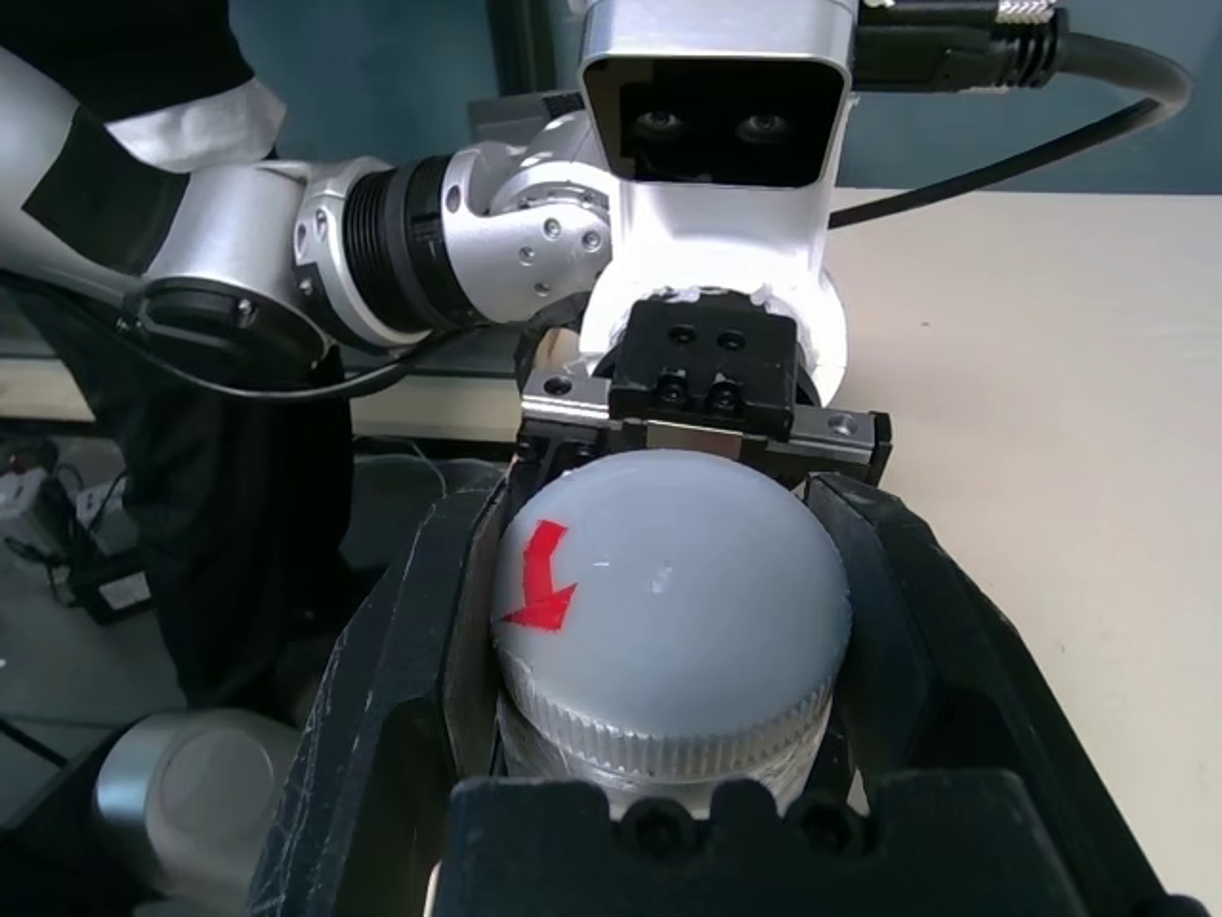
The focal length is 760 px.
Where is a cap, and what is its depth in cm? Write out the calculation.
Location: (671, 612)
Edge pixels: (493, 633), (848, 633)
Size in pixels = 848 - 493 = 355 px
Actual size ≈ 4.9 cm
Depth = focal length × actual size / size in pixels = 760 × 4.9 / 355 = 10.5 cm
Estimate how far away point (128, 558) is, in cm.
107.3
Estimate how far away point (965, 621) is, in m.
0.090
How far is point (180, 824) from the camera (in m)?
0.407
